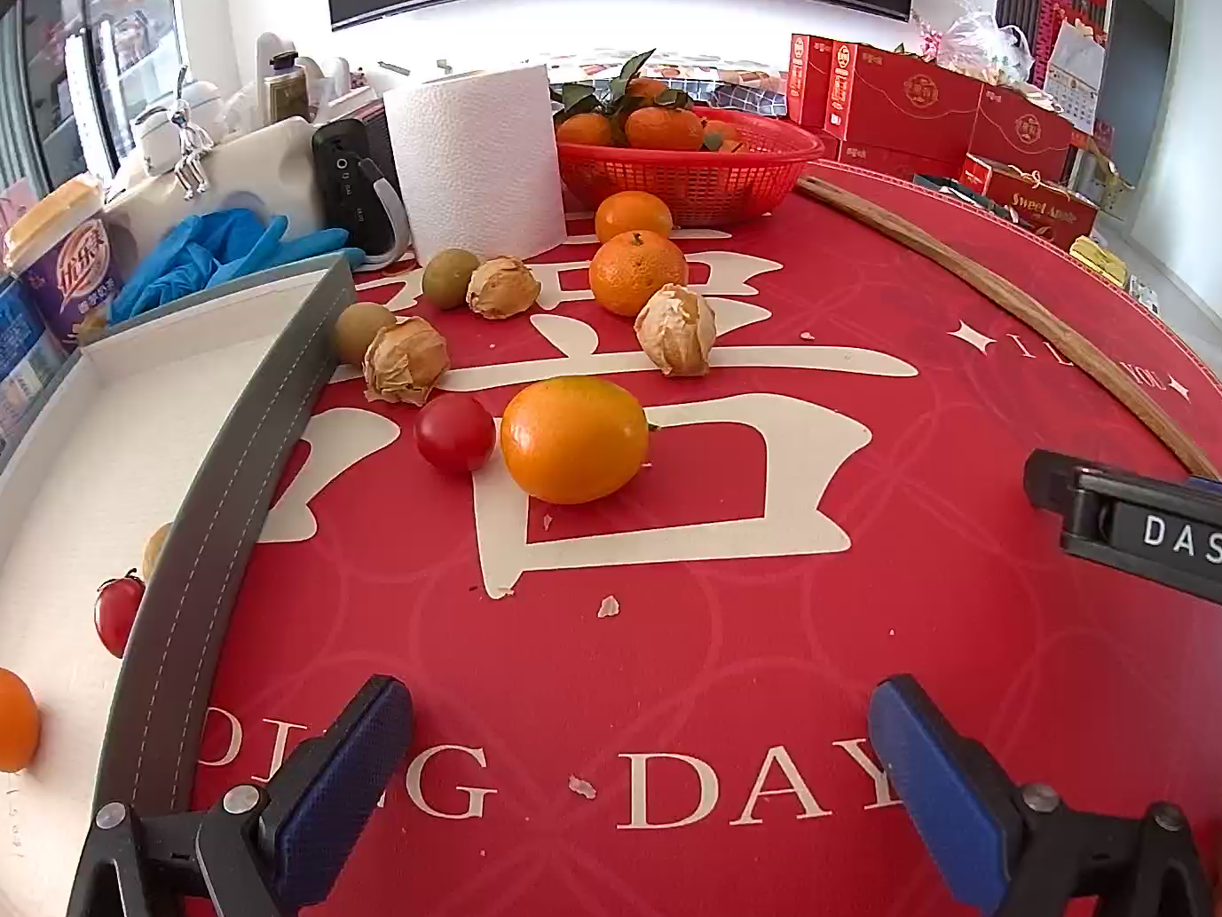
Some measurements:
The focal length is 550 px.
the paper towel roll at (473, 139) is the destination; in depth from the camera, the large orange at (571, 436) goes farther
camera-frame move from the large orange at (571, 436) to the cherry tomato at (453, 428): 3.5 cm to the left, 0.6 cm up and 1.7 cm forward
In image terms, the vertical direction the paper towel roll at (473, 139) must move to reach the cherry tomato at (453, 428) is down.
